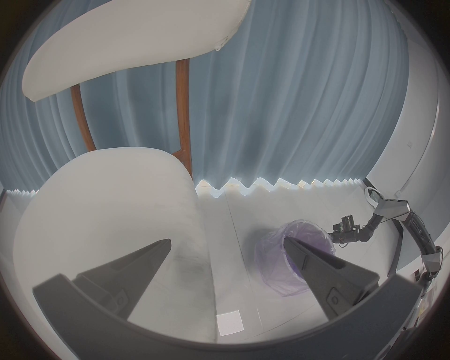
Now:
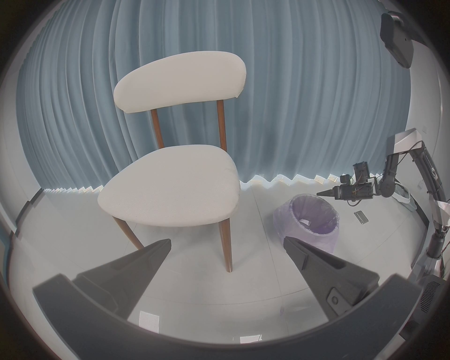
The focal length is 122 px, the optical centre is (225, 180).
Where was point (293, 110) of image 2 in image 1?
[289, 102]
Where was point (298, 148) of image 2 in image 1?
[287, 150]
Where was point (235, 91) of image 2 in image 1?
[218, 36]
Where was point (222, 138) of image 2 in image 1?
[183, 132]
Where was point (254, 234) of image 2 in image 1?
[230, 264]
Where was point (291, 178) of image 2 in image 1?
[273, 183]
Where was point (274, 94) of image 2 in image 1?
[270, 75]
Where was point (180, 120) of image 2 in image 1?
[125, 101]
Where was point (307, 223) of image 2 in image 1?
hidden
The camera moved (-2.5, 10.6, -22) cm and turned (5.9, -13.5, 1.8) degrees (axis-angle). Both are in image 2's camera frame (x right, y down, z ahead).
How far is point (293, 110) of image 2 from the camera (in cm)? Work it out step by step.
In image 1: (289, 102)
Lens distortion: too large to triangulate
Depth: about 66.6 cm
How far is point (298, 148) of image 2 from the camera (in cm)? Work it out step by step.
In image 1: (287, 150)
Lens distortion: too large to triangulate
Depth: about 80.3 cm
